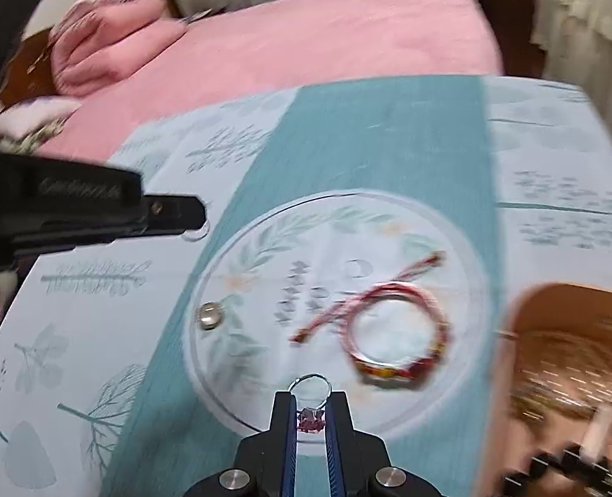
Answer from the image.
The spot at pixel column 420, row 326 is less than 42cm from camera, true? True or false?
true
Estimate the real-world distance between the spot at pixel column 170, row 79 and the spot at pixel column 338, row 372. Reply in plain English.
Estimated: 130.9cm.
Find which of the spot at pixel column 250, row 405 and the spot at pixel column 172, row 189 lies farther from the camera. Reply in plain English.
Probably the spot at pixel column 172, row 189.
Determine whether the spot at pixel column 364, row 321 or the spot at pixel column 170, row 79 is closer to the camera. Reply in plain English.
It's the spot at pixel column 364, row 321.
please estimate depth for the spot at pixel column 338, row 372
Reply in plain English.
It's roughly 20.9cm from the lens.
what depth is the spot at pixel column 31, row 469 at
Reply in plain English.
Depth: 21.3cm.
